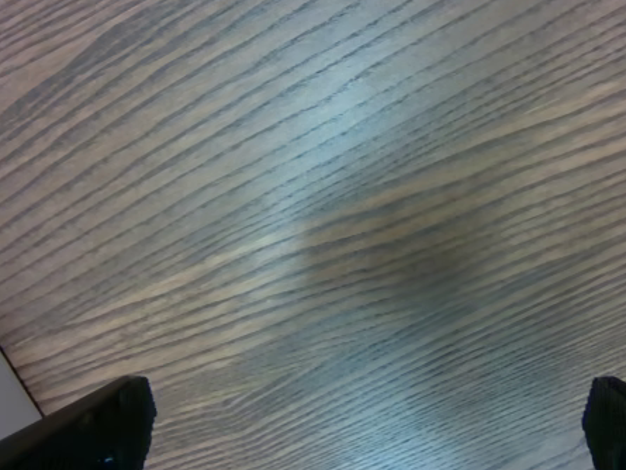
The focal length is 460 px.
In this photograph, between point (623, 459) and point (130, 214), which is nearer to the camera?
point (623, 459)

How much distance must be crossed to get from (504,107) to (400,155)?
0.05m

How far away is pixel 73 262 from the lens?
0.818 ft

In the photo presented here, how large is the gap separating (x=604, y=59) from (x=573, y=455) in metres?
0.20

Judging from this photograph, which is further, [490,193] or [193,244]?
[193,244]

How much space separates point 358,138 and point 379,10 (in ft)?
0.19

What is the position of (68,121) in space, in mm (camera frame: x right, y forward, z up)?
(-119, 237, 56)

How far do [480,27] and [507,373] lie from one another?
0.17m

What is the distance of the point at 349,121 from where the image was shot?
0.22 meters

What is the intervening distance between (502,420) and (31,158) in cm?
27.6

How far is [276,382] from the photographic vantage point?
0.24 metres

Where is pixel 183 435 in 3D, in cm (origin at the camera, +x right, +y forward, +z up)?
(-7.0, 25.7, -11.0)

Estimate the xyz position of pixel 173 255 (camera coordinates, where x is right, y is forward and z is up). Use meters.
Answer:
(-0.070, 0.241, -0.010)

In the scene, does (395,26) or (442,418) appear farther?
(442,418)

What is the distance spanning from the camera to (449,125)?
21.1 cm

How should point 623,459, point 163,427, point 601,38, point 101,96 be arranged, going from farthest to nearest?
point 163,427 > point 101,96 > point 601,38 > point 623,459

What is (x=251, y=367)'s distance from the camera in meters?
0.24

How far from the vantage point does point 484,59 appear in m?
0.20

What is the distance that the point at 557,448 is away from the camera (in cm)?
22.9

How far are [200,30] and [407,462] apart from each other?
24.4 cm

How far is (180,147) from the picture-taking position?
0.758ft

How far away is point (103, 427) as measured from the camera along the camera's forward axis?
8.3cm

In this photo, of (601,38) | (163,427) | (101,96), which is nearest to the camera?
(601,38)
